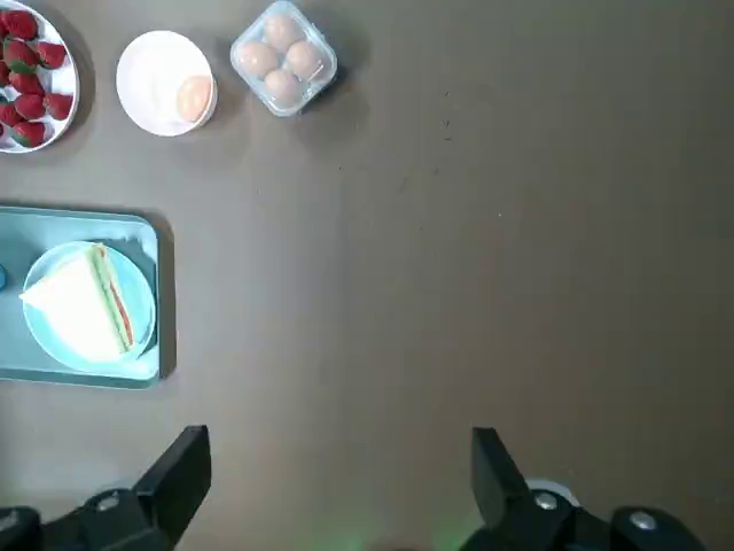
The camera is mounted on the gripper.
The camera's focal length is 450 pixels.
What's the round white plate located at x=158, y=60's width? Roughly is fine. Say it as you would aloud.
Answer: twelve centimetres
Can you tell how far the pale triangular sandwich is from the camera? Roughly is fine. Say it as you would aloud.
Answer: fifty-seven centimetres
